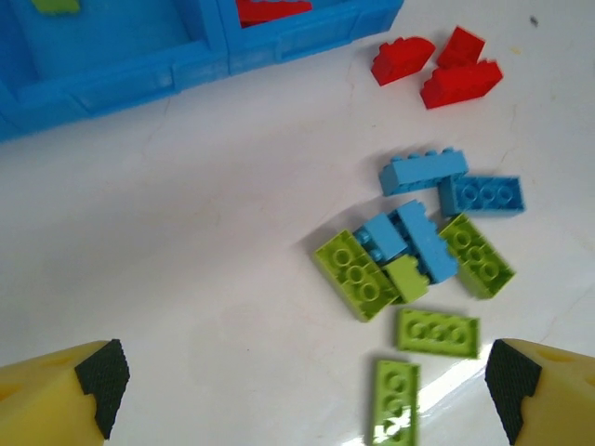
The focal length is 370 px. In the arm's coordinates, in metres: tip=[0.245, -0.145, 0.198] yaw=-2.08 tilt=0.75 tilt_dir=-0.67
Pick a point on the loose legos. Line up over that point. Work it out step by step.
Loose legos: at (418, 251)
Spot straight below the gripper: (266, 342)
Offset right in the image: about 0.109 m
Offset up in the image: about 0.065 m
Image right, in the arm's axes = (cos(yaw), sin(yaw)) = (cos(-2.08), sin(-2.08)) = (-0.487, -0.873)
Image up, in the arm's axes = (-sin(yaw), cos(yaw)) = (0.873, -0.487)
Move = offset right * image right + offset up * image up = 0.109 * (-0.487, -0.873) + 0.065 * (0.873, -0.487) = (0.004, -0.127) m
New position = tip + move = (0.245, -0.145) + (0.004, -0.127) = (0.249, -0.272) m
Distance to move = sqrt(0.004^2 + (-0.127)^2) = 0.127 m
Already lined up (within 0.02 m)? 0.127 >= 0.02, so no
